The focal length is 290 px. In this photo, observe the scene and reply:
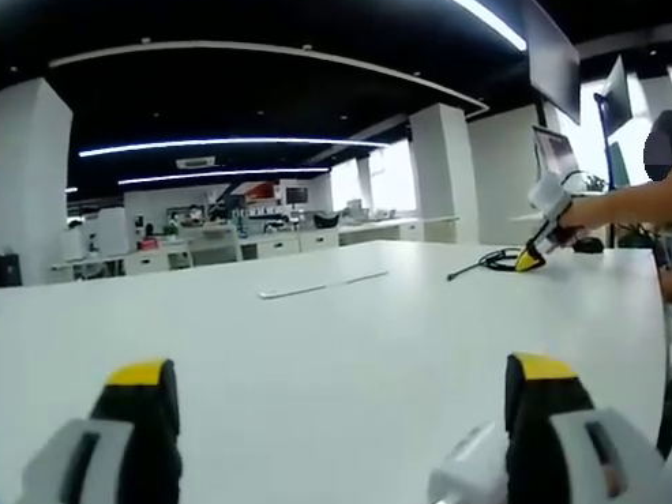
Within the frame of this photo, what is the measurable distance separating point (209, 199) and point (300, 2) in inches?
189.91

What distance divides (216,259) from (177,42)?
7.043 ft

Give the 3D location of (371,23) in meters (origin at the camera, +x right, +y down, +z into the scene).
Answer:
(0.370, -2.361, 2.277)

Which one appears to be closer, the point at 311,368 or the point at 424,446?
the point at 424,446

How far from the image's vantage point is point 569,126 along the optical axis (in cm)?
308.9

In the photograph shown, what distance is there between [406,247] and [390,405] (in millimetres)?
937

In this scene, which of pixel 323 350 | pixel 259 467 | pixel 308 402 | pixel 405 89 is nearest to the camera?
pixel 259 467

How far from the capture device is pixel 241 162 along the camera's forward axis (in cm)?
588.9

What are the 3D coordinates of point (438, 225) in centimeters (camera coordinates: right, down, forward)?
(155.0, -38.8, 415.4)

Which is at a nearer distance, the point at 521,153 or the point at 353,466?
the point at 353,466

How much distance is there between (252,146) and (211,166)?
1109mm

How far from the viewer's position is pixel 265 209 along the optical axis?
6.055 m

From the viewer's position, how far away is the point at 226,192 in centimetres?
587.8

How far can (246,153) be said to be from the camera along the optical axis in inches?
220.42

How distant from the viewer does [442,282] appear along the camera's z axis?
0.523m

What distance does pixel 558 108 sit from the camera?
69.2cm

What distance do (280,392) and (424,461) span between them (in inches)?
5.39

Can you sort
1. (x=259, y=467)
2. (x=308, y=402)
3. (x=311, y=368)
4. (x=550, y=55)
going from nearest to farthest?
(x=259, y=467), (x=308, y=402), (x=311, y=368), (x=550, y=55)

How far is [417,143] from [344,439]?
204.47 inches

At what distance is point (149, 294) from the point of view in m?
0.599

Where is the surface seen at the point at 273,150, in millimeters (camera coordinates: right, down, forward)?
(-1341, -2139, 5730)

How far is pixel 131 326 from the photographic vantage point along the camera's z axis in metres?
0.381
